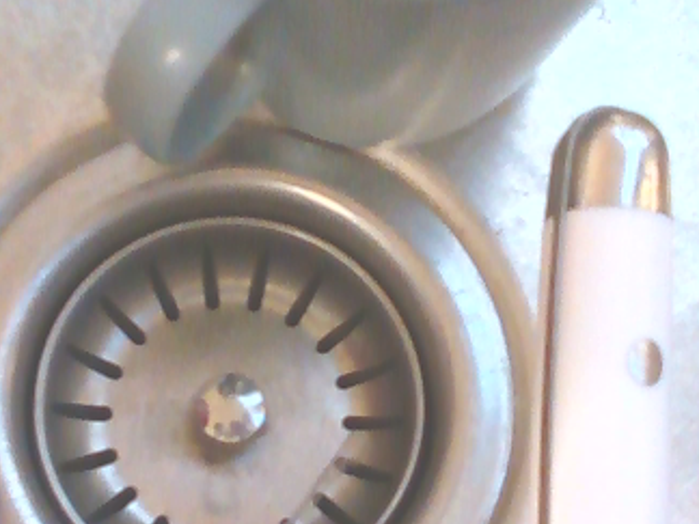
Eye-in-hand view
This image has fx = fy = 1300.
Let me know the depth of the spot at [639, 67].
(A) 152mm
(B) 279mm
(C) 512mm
(B)
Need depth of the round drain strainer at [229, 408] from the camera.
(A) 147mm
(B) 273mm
(B)
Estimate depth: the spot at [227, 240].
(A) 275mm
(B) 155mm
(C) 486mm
(A)
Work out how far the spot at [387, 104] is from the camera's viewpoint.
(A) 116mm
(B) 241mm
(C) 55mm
(B)
